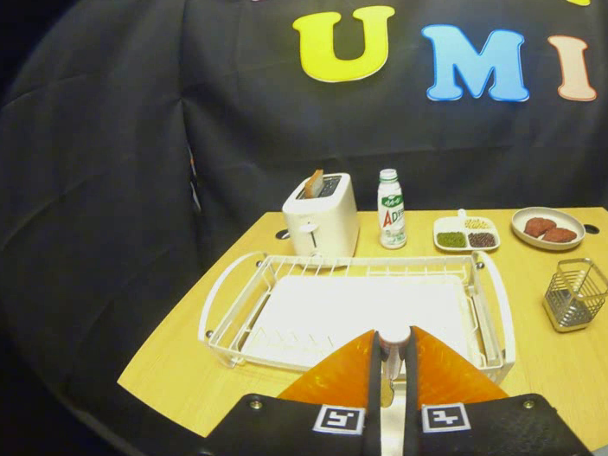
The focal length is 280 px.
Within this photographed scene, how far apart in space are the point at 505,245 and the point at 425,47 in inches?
27.73

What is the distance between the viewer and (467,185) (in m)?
0.783

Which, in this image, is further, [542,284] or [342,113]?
[342,113]

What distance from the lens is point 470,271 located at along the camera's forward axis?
40.6cm

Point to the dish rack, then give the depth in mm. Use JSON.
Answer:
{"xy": [357, 312], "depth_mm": 440}

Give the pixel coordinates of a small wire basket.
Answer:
(576, 295)

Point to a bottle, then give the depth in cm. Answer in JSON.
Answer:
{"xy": [392, 210], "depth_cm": 55.7}

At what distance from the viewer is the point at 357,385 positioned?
0.090 m

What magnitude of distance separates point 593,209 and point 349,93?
89.1 centimetres

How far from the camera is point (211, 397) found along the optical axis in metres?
0.321

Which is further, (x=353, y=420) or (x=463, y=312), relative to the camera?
(x=463, y=312)

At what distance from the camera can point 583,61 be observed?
1.421 ft

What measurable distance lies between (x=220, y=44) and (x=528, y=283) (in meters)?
1.196

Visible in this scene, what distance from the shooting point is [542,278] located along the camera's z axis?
0.374 meters

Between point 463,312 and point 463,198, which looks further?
point 463,198

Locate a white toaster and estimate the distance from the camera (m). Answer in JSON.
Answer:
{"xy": [319, 220], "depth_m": 0.525}

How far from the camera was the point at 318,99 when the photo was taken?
0.791 meters

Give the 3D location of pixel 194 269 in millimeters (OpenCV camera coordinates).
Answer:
(-408, 166, 964)

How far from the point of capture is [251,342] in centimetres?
42.6

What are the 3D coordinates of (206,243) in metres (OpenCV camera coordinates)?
(-0.385, 0.068, 1.053)

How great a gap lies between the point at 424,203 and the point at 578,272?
595mm

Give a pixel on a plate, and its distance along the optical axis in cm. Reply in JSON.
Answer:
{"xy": [392, 347], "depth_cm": 11.3}
